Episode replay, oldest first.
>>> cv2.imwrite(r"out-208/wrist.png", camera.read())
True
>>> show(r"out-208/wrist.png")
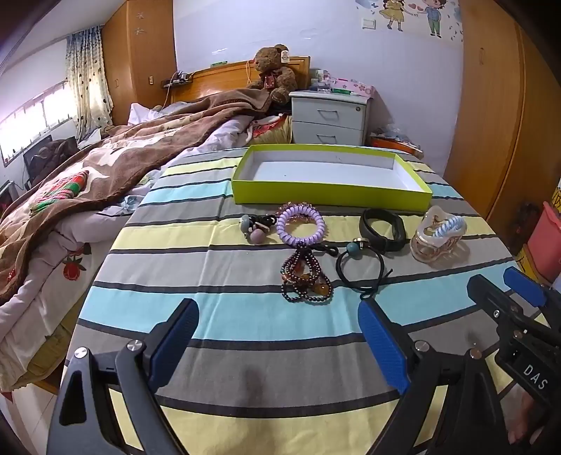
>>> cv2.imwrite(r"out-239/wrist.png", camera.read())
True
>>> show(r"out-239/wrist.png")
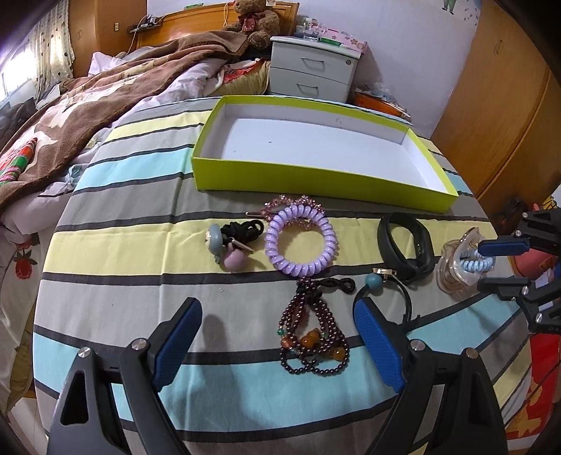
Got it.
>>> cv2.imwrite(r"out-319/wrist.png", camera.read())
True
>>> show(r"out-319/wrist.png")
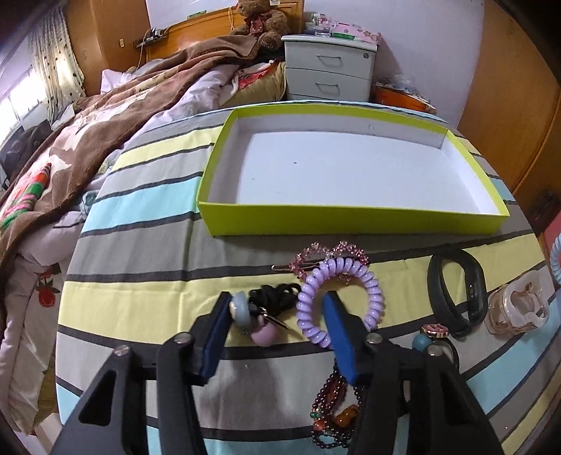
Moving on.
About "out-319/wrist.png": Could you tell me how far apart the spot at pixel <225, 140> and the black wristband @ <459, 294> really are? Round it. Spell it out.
Twenty-four centimetres.
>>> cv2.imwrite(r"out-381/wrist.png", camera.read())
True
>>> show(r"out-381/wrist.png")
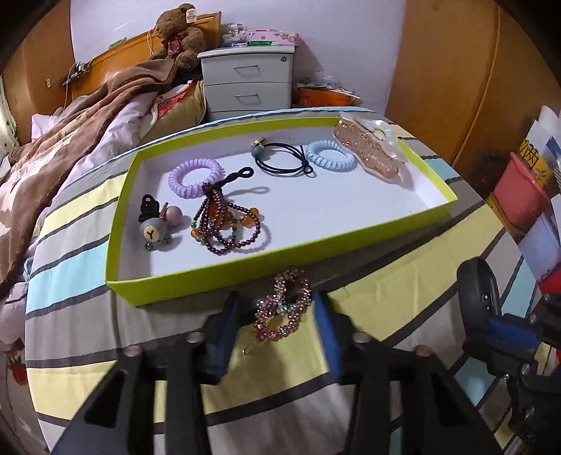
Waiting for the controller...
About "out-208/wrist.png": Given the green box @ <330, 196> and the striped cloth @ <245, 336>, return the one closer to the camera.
The striped cloth.
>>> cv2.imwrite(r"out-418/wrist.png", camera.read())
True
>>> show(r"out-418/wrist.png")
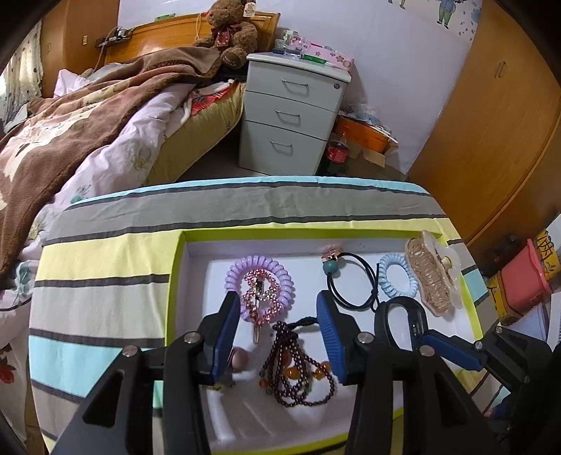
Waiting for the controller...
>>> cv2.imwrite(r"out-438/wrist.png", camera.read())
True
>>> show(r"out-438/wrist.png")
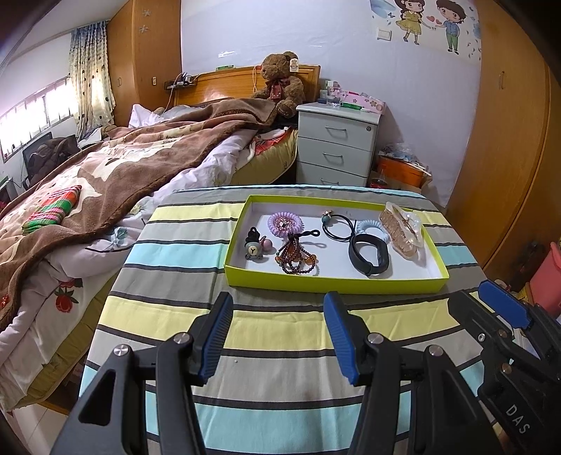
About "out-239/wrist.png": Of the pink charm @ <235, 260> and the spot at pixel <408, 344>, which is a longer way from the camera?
The pink charm @ <235, 260>.
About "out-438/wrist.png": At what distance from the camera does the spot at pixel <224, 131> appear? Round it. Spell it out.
Seventy-six centimetres.
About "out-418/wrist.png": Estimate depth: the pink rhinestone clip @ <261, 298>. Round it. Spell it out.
Fifteen centimetres.
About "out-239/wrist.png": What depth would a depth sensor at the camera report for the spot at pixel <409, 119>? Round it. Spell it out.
Ninety-one centimetres.
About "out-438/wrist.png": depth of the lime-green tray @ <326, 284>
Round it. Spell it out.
Twenty-two centimetres.
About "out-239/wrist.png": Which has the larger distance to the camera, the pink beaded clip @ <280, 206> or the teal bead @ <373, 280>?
The pink beaded clip.
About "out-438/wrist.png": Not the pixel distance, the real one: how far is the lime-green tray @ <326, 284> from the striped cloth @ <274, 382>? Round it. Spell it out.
Eleven centimetres.
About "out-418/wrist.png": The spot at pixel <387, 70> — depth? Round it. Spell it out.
Seventy-nine centimetres.
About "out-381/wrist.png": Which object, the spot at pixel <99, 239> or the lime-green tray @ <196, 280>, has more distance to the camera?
The spot at pixel <99, 239>.
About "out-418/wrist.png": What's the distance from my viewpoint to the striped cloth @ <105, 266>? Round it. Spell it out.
Fourteen centimetres.
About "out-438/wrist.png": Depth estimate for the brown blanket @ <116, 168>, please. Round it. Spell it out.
Sixty-one centimetres.
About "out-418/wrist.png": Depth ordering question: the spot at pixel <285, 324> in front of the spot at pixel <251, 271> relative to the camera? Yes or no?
Yes.
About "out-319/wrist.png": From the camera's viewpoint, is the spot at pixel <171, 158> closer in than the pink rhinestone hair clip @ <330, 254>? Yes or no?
No.
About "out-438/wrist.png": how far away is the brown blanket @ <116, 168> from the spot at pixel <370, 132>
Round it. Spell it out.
One hundred seven centimetres.
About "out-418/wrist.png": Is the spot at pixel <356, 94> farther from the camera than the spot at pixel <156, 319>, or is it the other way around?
The spot at pixel <356, 94>.
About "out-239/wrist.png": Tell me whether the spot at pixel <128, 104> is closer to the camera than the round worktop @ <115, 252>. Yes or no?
No.
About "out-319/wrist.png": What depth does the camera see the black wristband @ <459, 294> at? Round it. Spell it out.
Twelve centimetres.
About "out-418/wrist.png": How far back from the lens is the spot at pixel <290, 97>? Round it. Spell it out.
Seventy centimetres.
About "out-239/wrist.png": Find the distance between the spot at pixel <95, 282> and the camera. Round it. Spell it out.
Twelve centimetres.
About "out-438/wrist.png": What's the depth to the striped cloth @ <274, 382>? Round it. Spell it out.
Sixteen centimetres.
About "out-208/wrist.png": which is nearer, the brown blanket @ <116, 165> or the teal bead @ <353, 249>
The teal bead.
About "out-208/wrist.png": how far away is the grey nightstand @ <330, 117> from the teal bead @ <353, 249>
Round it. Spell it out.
Ninety-eight centimetres.
